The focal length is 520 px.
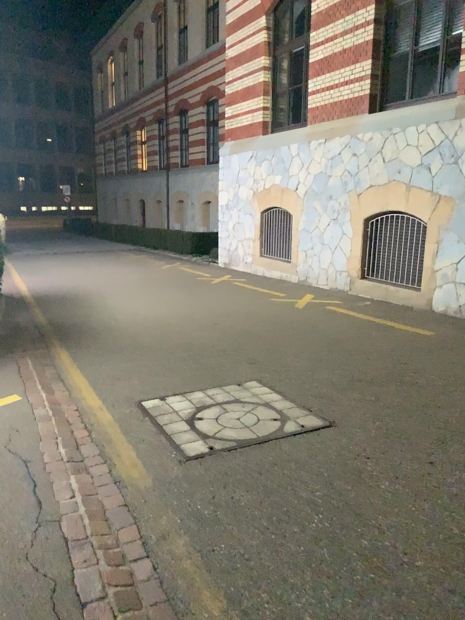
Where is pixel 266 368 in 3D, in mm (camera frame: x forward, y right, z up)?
(4754, 320, -596)

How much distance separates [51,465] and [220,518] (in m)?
1.11

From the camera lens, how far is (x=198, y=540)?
2.38m

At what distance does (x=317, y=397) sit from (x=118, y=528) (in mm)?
2057

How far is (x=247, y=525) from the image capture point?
248cm

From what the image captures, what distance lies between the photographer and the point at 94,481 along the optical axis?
2842 millimetres

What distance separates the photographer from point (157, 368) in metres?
4.77

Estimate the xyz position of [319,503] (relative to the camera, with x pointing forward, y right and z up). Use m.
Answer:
(2.65, 0.45, -1.03)

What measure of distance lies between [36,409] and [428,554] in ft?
9.25

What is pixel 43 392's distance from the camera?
4.22m

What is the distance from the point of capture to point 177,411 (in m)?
3.82

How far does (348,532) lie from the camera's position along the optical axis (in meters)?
2.41

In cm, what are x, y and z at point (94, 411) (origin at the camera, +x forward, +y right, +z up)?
(387, -102, -81)

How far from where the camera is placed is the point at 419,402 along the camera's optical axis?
397 cm

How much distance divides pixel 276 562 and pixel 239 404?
1742mm

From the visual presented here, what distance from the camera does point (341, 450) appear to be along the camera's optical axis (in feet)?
10.5

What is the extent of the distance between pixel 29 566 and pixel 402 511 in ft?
5.72
